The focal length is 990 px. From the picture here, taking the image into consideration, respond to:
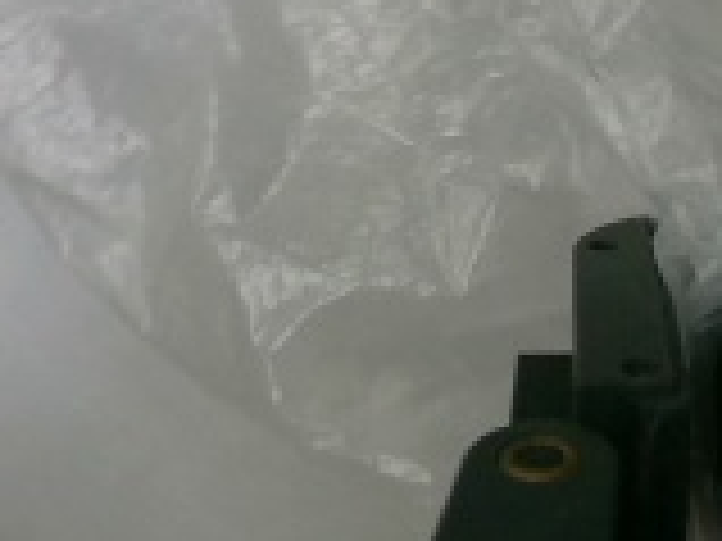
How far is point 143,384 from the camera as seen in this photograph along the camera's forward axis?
156 mm

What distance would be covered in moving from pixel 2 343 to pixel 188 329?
4.2 centimetres

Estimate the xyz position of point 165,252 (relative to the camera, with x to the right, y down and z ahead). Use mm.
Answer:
(-26, -3, 149)

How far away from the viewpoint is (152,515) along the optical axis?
0.152 meters

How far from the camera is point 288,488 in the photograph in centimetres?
13.3

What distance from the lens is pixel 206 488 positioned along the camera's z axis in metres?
0.149

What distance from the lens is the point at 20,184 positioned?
0.550 feet

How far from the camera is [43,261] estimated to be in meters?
0.169

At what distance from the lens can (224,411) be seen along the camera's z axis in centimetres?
14.3

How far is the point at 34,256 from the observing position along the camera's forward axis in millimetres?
171

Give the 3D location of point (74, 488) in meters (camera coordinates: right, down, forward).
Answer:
(-0.040, 0.031, 0.158)

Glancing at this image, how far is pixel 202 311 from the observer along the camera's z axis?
0.465 feet

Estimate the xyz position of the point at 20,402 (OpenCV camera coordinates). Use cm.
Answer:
(-4.9, 2.0, 16.5)
